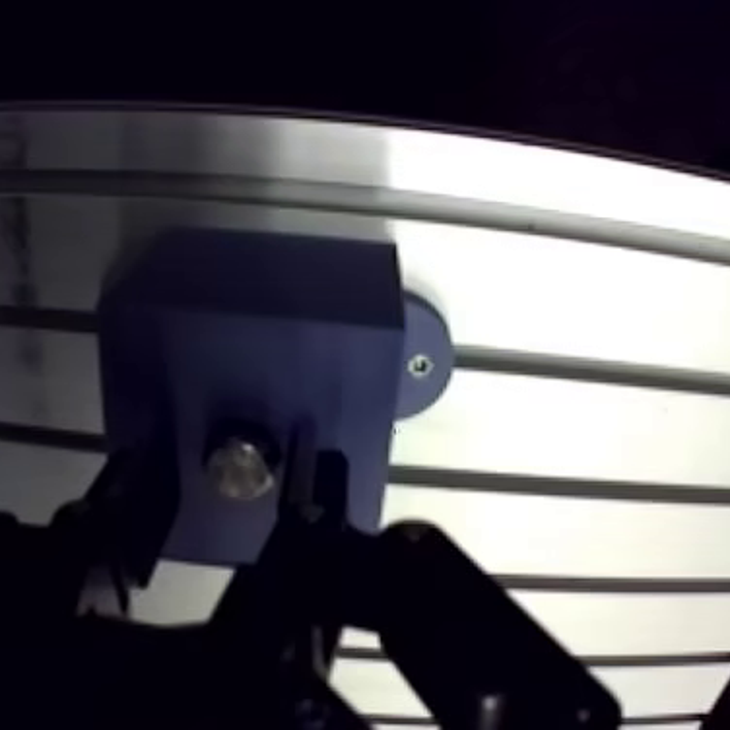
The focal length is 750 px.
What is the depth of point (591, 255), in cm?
23.4
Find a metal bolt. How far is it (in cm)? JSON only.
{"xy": [239, 470], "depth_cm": 17.7}
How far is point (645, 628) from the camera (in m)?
0.313
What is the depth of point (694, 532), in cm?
28.8
